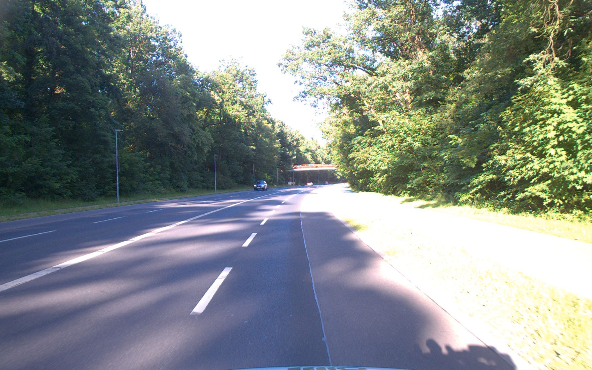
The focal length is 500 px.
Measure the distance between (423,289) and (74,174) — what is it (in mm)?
32980

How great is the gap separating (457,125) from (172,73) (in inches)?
1694

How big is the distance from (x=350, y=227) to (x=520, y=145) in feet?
22.3

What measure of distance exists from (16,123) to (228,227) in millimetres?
24425

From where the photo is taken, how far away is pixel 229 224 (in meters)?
18.1

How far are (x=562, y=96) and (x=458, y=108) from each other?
17.3m

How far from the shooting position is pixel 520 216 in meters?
17.6

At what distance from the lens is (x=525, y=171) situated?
668 inches

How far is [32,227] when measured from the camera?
1604cm

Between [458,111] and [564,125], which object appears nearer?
[564,125]

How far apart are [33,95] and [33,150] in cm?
657

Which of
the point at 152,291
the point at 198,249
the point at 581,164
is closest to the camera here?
the point at 152,291

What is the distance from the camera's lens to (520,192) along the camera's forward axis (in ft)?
66.4

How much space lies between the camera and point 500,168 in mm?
20664

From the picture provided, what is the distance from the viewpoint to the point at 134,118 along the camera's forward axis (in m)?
52.3

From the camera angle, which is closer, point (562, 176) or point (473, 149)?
point (562, 176)

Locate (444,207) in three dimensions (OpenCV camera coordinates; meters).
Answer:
(7.51, 1.25, 25.95)

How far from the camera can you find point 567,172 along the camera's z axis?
52.7ft

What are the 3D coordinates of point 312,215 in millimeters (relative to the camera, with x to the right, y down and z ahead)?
(563, 1522, 23867)

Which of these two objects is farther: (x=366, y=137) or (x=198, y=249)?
(x=366, y=137)

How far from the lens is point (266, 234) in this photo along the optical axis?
1468 cm

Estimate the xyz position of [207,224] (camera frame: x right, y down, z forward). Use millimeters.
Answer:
(-3356, 1459, 17877)

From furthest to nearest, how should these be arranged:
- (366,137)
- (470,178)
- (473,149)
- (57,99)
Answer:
(366,137)
(57,99)
(470,178)
(473,149)
